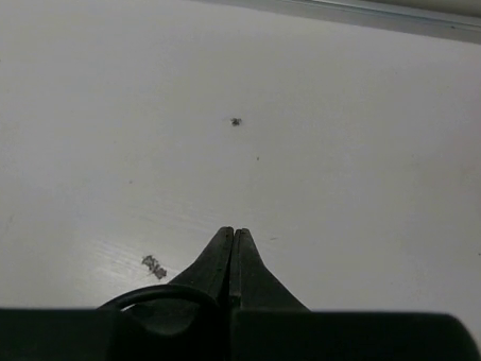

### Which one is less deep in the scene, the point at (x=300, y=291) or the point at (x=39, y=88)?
the point at (x=300, y=291)

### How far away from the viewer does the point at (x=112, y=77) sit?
roughly 488 mm

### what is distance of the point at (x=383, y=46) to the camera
roughly 437 mm

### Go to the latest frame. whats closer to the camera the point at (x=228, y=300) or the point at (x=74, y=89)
the point at (x=228, y=300)

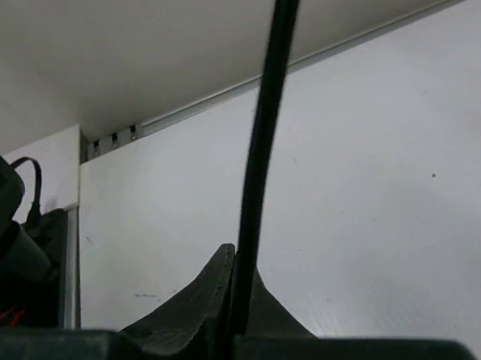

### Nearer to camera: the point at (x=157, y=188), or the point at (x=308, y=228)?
the point at (x=308, y=228)

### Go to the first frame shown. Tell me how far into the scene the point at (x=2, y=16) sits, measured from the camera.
roughly 558 mm

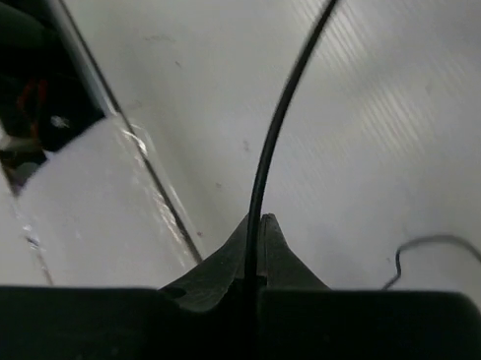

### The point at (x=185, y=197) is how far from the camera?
roughly 341 mm

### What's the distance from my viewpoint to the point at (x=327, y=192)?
roughly 296 mm

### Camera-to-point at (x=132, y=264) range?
roughly 352 mm

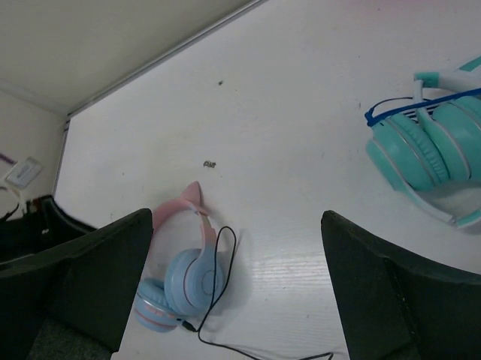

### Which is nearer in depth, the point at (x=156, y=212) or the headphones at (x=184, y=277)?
the headphones at (x=184, y=277)

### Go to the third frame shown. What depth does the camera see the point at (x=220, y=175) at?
roughly 329 mm

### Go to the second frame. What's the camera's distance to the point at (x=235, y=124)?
roughly 533 mm

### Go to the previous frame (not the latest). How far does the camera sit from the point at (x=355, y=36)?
roughly 286 mm

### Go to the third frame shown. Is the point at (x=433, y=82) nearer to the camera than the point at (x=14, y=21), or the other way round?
the point at (x=433, y=82)

